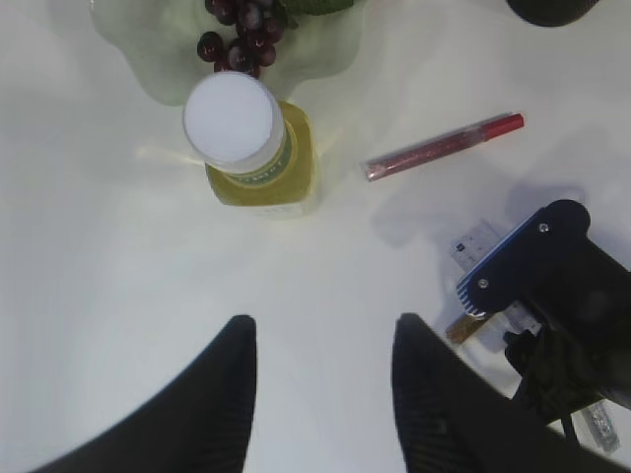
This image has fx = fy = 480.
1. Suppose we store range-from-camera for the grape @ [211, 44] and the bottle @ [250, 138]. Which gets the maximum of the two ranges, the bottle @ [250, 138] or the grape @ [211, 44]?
the grape
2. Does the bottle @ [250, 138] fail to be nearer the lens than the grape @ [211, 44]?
no
